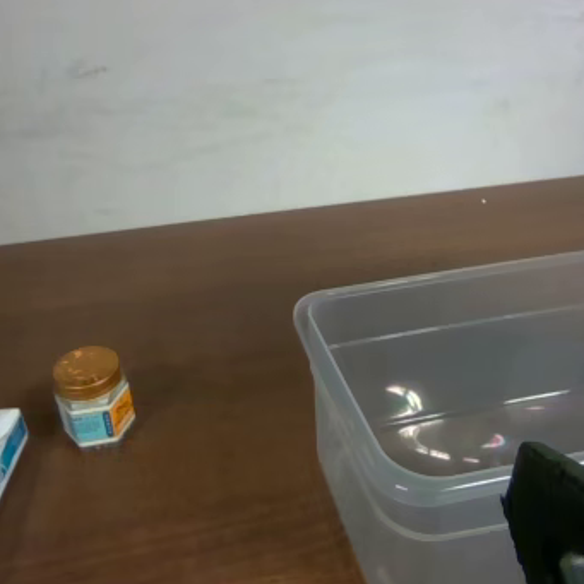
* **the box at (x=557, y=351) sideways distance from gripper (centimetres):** right by 19
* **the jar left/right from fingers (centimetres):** left by 9
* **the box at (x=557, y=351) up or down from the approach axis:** down
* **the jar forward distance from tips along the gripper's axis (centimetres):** 18
